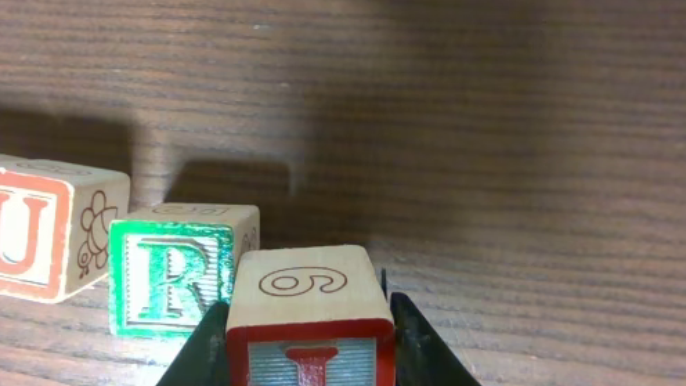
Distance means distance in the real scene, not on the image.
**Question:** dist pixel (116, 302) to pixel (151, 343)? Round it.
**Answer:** roughly 4 centimetres

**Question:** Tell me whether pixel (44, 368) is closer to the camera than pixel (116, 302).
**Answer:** no

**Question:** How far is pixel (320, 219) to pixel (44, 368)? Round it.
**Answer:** roughly 10 centimetres

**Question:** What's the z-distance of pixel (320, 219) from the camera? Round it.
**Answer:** roughly 13 centimetres

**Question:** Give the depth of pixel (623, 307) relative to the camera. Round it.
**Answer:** roughly 13 centimetres

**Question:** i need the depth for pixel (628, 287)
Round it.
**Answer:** roughly 13 centimetres

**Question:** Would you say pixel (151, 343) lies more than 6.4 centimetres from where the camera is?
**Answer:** yes

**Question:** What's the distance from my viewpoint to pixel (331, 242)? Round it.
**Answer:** roughly 13 centimetres

